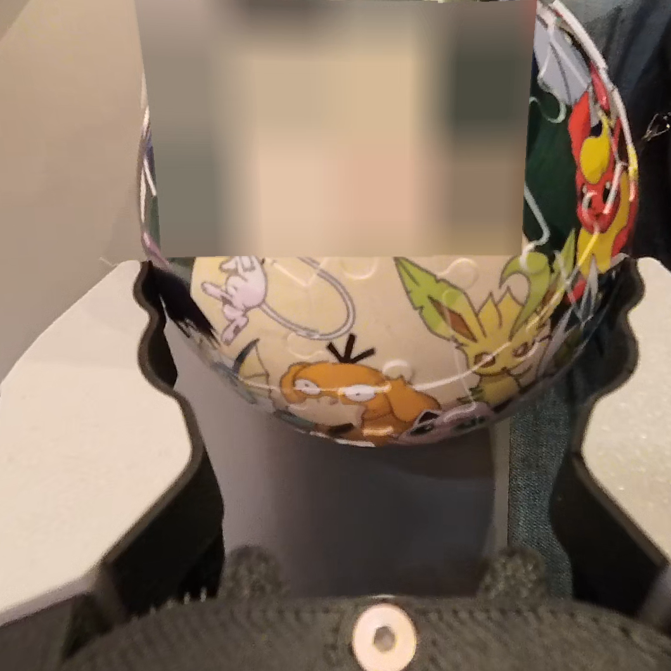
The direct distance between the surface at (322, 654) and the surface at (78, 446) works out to 4.7 cm.
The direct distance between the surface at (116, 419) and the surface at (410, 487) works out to 12.9 cm.
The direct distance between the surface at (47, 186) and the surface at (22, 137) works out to 2.6 cm.
